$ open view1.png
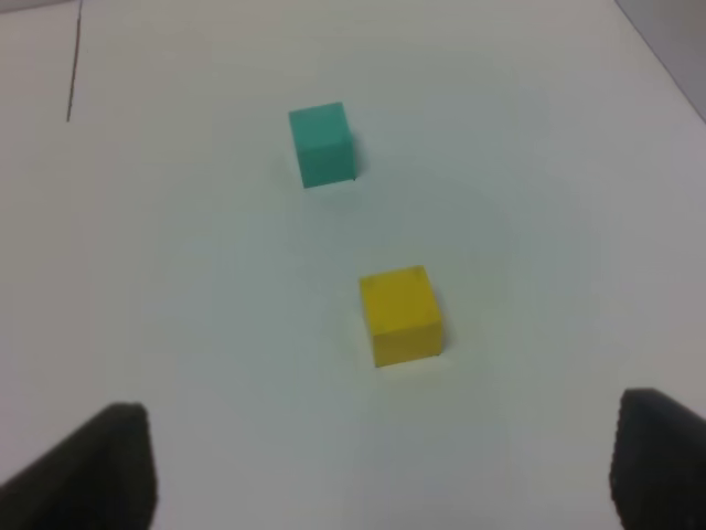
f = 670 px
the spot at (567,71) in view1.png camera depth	563 millimeters.
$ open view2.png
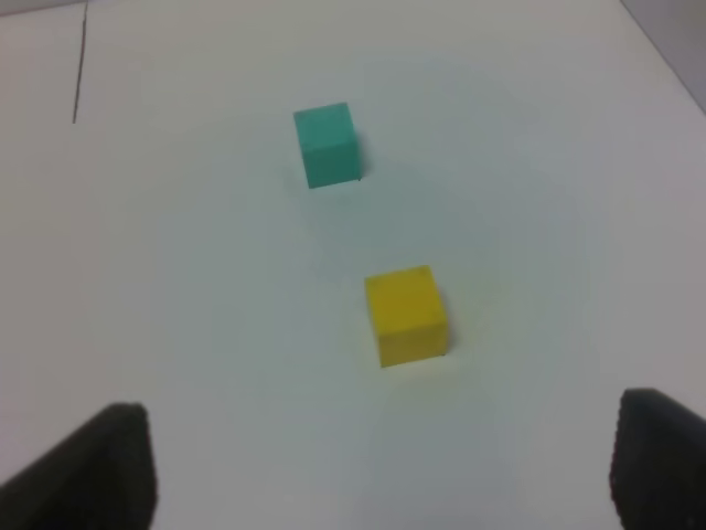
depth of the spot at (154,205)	489 millimeters.
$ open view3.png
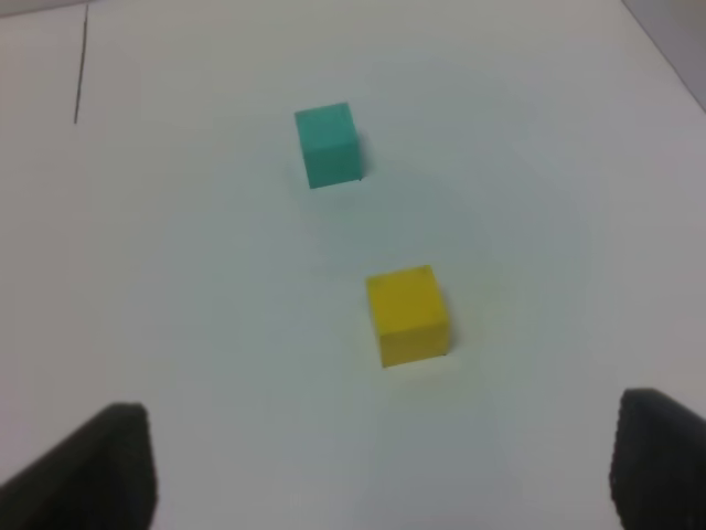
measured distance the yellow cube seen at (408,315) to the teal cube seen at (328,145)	149 millimeters.
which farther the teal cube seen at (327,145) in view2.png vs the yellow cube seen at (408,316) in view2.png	The teal cube.
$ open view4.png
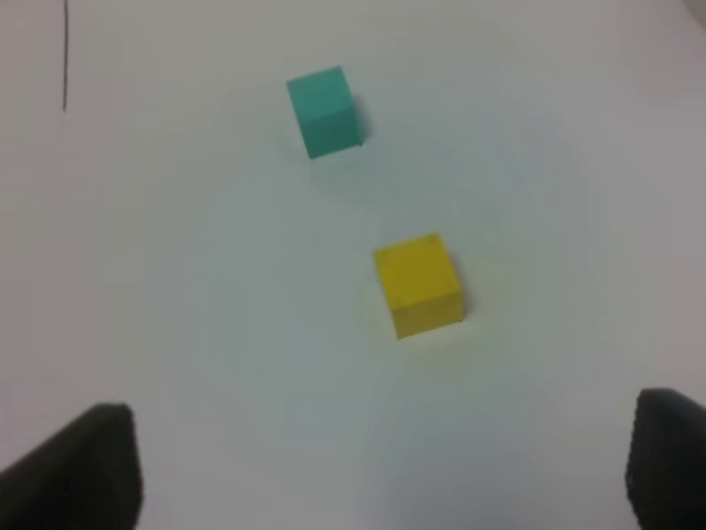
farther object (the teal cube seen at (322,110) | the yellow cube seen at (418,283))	The teal cube.
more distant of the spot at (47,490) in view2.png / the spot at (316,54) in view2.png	The spot at (316,54) in view2.png.
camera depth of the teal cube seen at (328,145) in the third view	460 millimeters.
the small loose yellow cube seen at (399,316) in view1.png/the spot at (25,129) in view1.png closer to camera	The small loose yellow cube seen at (399,316) in view1.png.
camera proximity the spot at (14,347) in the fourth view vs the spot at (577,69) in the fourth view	The spot at (14,347) in the fourth view.
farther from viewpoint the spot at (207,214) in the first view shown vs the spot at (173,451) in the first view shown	The spot at (207,214) in the first view shown.
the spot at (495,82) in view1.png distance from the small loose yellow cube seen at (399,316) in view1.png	276 millimeters.
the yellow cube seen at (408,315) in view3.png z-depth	372 millimeters.
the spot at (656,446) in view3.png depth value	107 millimeters.
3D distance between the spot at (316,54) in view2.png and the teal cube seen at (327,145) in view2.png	172 millimeters.
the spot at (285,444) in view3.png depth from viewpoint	370 millimeters.
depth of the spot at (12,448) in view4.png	377 millimeters.
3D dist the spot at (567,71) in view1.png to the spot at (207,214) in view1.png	319 millimeters.
